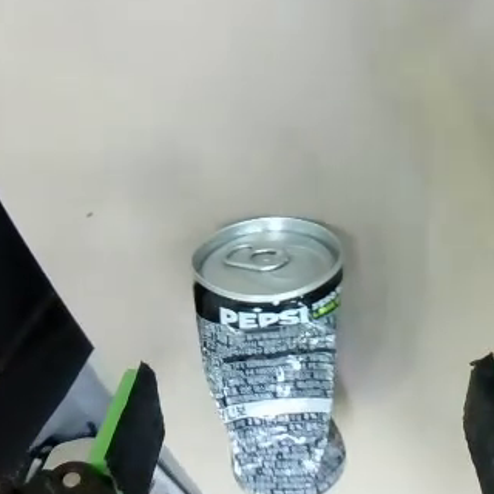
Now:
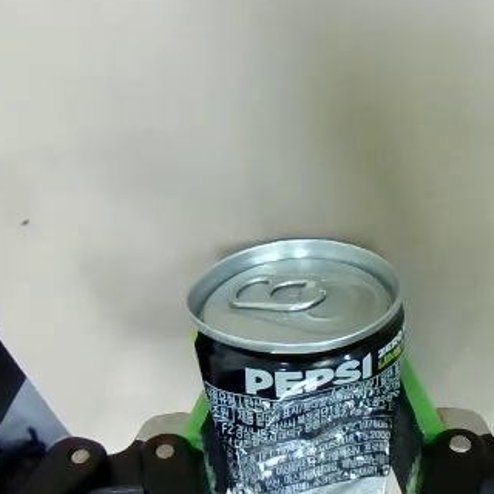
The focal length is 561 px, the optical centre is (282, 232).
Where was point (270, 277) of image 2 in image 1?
[252, 244]
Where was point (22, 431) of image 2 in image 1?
[80, 426]
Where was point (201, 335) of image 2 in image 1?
[197, 284]
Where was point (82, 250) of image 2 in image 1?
[129, 233]
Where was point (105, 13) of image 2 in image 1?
[140, 60]
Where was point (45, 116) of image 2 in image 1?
[100, 134]
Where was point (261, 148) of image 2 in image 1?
[253, 156]
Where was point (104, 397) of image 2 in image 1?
[146, 351]
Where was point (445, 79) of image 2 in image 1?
[380, 102]
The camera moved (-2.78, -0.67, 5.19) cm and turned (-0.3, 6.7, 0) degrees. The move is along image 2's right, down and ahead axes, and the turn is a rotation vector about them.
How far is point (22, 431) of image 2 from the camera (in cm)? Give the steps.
Match in image 1: (80, 426)
Lens distortion: too large to triangulate
Estimated depth ≈ 168.7 cm
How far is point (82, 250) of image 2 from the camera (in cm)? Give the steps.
Match in image 1: (129, 233)
Lens distortion: too large to triangulate
Estimated depth ≈ 16.8 cm
